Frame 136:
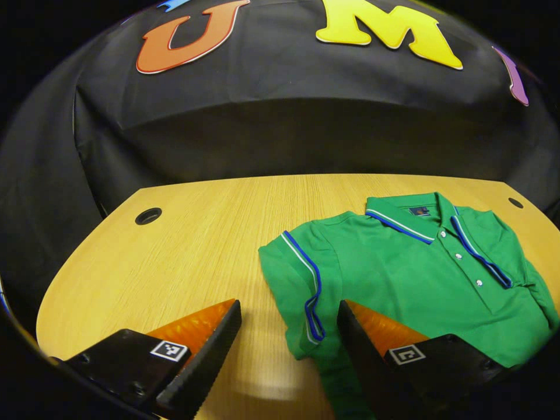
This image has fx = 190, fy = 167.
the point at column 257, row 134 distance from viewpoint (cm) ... 26.5
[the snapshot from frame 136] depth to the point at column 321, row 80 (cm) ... 20.3
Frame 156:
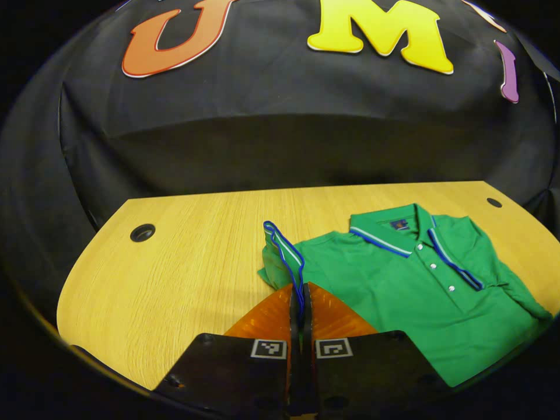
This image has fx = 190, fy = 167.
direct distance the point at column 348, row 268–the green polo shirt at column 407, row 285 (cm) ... 7.9
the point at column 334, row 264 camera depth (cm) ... 20.7
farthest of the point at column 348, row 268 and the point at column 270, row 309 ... point at column 348, row 268
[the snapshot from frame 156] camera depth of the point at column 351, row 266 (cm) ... 20.2
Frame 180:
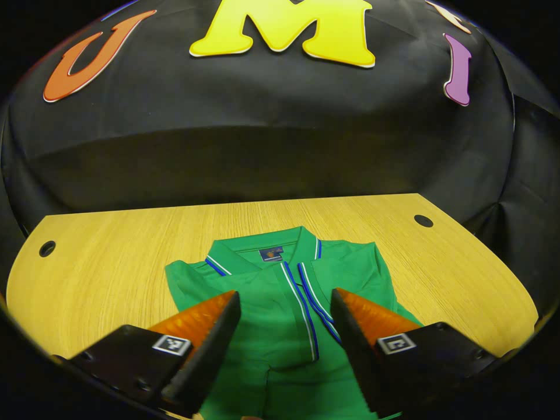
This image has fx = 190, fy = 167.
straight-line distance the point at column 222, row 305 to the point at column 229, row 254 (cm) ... 14.1
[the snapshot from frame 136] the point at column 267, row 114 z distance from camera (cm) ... 24.3
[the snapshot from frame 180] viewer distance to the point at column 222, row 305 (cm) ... 10.4
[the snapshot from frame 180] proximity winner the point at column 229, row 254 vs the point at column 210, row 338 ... point at column 210, row 338
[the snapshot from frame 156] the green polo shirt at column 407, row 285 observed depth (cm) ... 16.1
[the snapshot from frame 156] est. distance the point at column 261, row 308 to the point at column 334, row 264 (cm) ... 13.4
